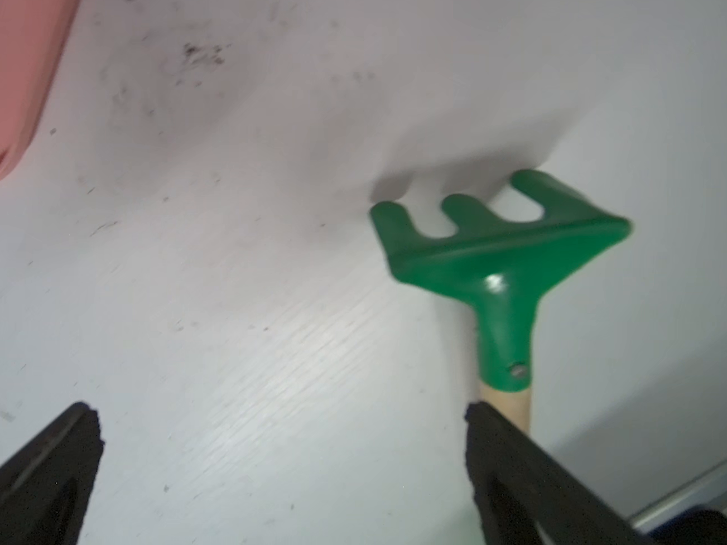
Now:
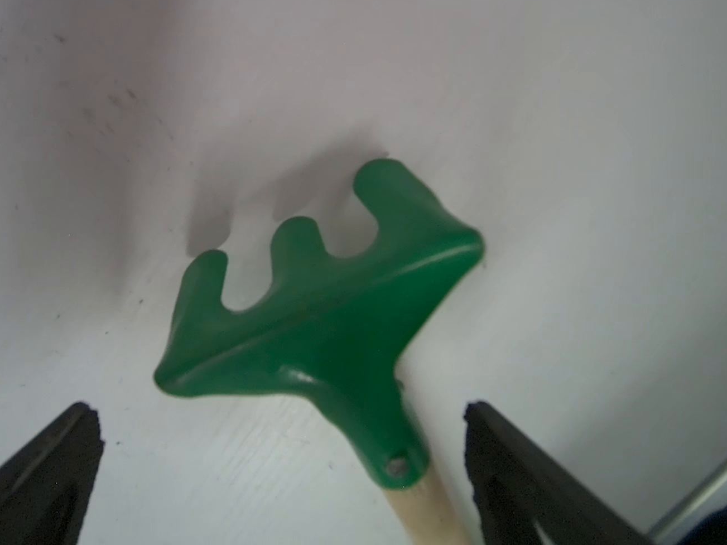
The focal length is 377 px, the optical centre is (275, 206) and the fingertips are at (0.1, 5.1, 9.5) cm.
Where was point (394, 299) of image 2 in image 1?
[563, 250]
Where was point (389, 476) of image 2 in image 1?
[502, 378]
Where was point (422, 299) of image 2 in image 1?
[580, 255]
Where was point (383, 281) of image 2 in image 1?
[562, 235]
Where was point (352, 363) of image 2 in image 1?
[518, 288]
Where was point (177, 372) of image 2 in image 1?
[406, 258]
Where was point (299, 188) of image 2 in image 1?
[465, 174]
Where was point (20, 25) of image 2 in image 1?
[310, 6]
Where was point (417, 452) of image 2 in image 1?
[530, 368]
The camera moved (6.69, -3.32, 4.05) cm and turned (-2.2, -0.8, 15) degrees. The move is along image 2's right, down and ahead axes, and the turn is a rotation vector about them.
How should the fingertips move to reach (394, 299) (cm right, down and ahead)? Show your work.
Match in image 1: (563, 250)
Lens distortion: small
Without the rotation = (563, 250) rotated by (2.2, 0.8, -15) degrees = (571, 159)
Parallax in x = 571 - 394 = 177 px
Pixels from centre = 571 - 275 = 296 px
Depth = (focal length * move right - pixels from centre * move ahead) / parallax = (377 * 6.69 - 296 * 4.05) / 177 = (2522.13 - 1198.8) / 177 = 1323.33 / 177 = 7.5 cm
Right of the camera = (x - centre x) * depth / focal length = (394 - 275) * 7.5 / 377 = 2.4 cm
Down from the camera = (y - centre y) * depth / focal length = (299 - 206) * 7.5 / 377 = 1.9 cm
Offset = (right, down, depth) - fingertips = (2.4, 1.9, 7.5) - (0.1, 5.1, 9.5) = (2.3, -3.2, -2.0) cm
Would closing now pinch that exact spot? no
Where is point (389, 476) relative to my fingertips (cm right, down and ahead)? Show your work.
Match in image 1: (502, 378)
Lens distortion: small
Without the rotation = (502, 378) rotated by (2.2, 0.8, -15) degrees = (541, 298)
Parallax in y = 298 - 476 = -178 px
Pixels from centre = 298 - 206 = 92 px
Depth = (focal length * move down - pixels from centre * move ahead) / parallax = (377 * (-3.32) - 92 * 4.05) / (-178) = (-1251.64 - 372.6) / (-178) = -1624.24 / (-178) = 9.1 cm
Right of the camera: about 2.8 cm
Down from the camera: about 6.1 cm
Offset = (right, down, depth) - fingertips = (2.8, 6.1, 9.1) - (0.1, 5.1, 9.5) = (2.7, 1.0, -0.4) cm
Would closing now pinch that exact spot? maybe
